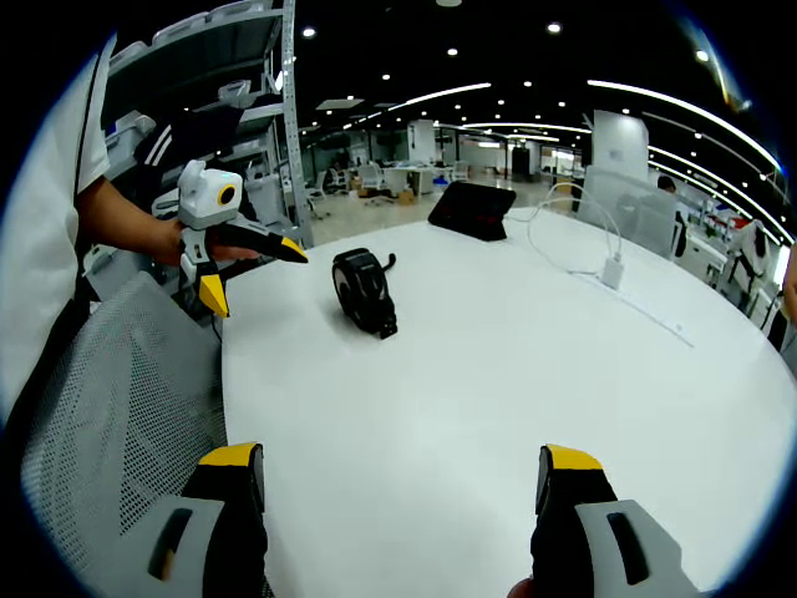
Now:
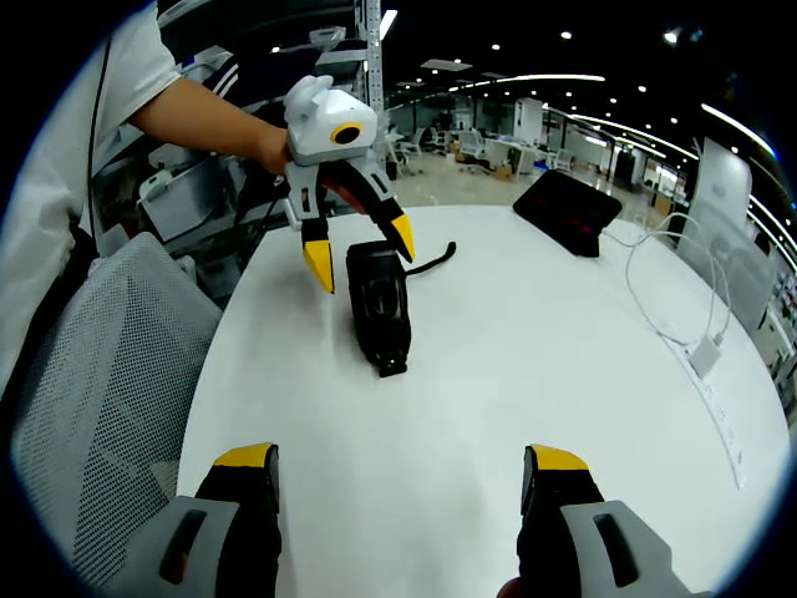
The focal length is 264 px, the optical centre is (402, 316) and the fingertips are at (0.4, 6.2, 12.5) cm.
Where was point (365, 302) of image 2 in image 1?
[361, 285]
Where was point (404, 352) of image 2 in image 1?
[393, 318]
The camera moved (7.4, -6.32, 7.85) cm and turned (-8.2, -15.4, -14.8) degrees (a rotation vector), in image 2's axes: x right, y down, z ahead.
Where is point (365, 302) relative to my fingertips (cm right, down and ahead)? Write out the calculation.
Same point in image 1: (361, 285)
Lens distortion: small
With the camera's turn undone = (361, 285) rotated by (8.2, 15.4, 14.8) degrees = (446, 246)
Disparity in x = 446 - 365 = 81 px
Pixels from centre = 446 - 402 = 44 px
Depth = (focal length × move right - pixels from centre × move ahead) / disparity = (264 × 7.4 - 44 × 7.85) / 81 = (1953.6 - 345.4) / 81 = 1608.2 / 81 = 19.9 cm
Right of the camera = (x - centre x) × depth / focal length = (365 - 402) × 19.9 / 264 = -2.8 cm
Down from the camera = (y - centre y) × depth / focal length = (302 - 316) × 19.9 / 264 = -1.1 cm
From the fingertips = (right, down, depth) - fingertips = (-2.8, -1.1, 19.9) - (0.4, 6.2, 12.5) = (-3.2, -7.3, 7.4) cm
Between the fingers? no
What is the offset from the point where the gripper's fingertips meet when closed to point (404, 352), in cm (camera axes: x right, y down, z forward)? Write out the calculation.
Same point in image 1: (393, 318)
Lens distortion: small
With the camera's turn undone = (393, 318) rotated by (8.2, 15.4, 14.8) degrees = (469, 287)
Disparity in x = 469 - 404 = 65 px
Pixels from centre = 469 - 402 = 67 px
Depth = (focal length × move right - pixels from centre × move ahead) / disparity = (264 × 7.4 - 67 × 7.85) / 65 = (1953.6 - 525.95) / 65 = 1427.65 / 65 = 22.0 cm
Right of the camera = (x - centre x) × depth / focal length = (404 - 402) × 22.0 / 264 = 0.2 cm
Down from the camera = (y - centre y) × depth / focal length = (352 - 316) × 22.0 / 264 = 3.0 cm
From the fingertips = (right, down, depth) - fingertips = (0.2, 3.0, 22.0) - (0.4, 6.2, 12.5) = (-0.2, -3.2, 9.5) cm
Between the fingers? no
